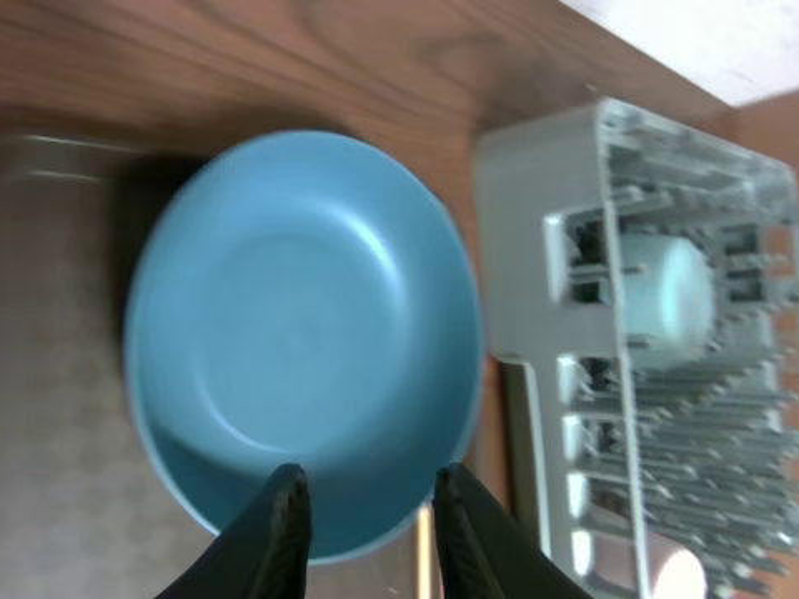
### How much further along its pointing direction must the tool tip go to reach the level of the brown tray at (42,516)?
Looks like 84 mm.

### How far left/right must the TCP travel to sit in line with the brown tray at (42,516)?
133 mm to the left, roughly.

